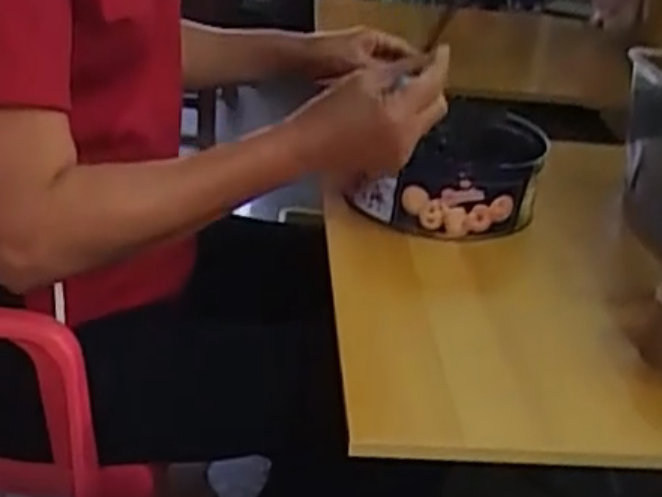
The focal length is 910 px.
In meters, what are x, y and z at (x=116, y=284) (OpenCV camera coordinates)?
(-0.228, 0.039, 0.964)

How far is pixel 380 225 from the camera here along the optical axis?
0.888 m

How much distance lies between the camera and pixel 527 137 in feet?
3.084

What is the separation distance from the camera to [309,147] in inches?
30.09

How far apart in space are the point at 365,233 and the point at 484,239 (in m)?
0.115

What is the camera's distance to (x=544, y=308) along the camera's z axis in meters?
0.801

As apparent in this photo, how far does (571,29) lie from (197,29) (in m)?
1.384

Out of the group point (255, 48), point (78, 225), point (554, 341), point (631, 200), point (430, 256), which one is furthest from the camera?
point (255, 48)

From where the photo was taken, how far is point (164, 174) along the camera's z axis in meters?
0.708

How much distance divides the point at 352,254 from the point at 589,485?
0.984 ft

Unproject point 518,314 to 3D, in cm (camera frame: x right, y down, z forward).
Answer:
(16.3, 5.8, 79.8)

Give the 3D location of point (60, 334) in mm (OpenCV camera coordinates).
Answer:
(-230, 73, 768)

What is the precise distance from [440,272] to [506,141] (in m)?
0.173

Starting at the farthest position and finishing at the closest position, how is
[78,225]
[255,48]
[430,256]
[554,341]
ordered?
[255,48], [430,256], [554,341], [78,225]

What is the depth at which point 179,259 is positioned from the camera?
3.281ft

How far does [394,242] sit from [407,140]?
0.144m

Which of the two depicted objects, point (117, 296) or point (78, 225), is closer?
point (78, 225)

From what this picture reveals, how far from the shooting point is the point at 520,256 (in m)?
0.874

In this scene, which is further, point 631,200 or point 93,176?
point 631,200

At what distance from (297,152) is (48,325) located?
255mm

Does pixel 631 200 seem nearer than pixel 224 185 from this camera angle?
No

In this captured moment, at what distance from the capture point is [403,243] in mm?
860

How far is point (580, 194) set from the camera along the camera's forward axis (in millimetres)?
1122
